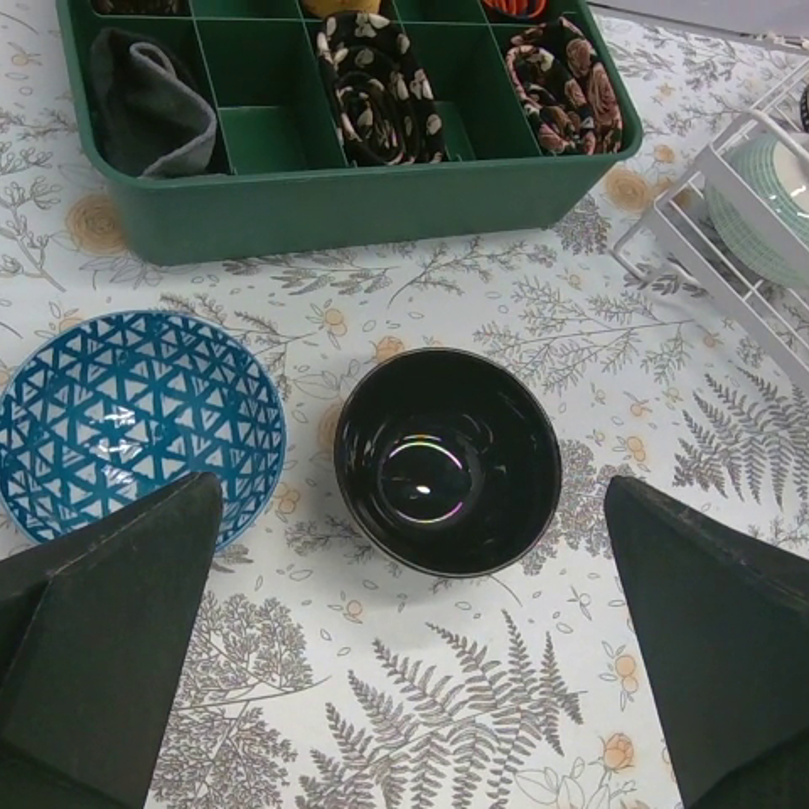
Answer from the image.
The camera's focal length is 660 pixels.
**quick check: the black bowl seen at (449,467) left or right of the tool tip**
right

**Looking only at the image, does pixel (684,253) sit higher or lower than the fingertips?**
higher

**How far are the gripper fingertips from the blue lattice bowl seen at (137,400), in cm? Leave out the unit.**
22.2

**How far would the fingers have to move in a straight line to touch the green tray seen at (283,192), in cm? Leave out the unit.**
22.2

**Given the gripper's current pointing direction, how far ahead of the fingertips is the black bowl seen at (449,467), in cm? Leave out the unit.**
12.4

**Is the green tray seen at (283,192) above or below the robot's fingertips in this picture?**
above

